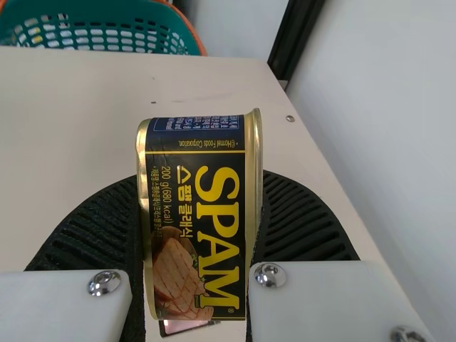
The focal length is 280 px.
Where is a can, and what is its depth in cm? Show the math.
Position in the image: (200, 163)
Opposite edges: (198, 117), (205, 320)
Apparent size = sqrt((205 - 198)^2 + (320 - 117)^2) = 203 px
Real size ≈ 7.6 cm
Depth = focal length * real size / apparent size = 280 * 7.6 / 203 = 10.5 cm
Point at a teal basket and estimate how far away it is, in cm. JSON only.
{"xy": [97, 32], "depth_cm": 68.3}
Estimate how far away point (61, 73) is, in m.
0.39
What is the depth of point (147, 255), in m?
0.10
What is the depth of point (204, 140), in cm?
9.5
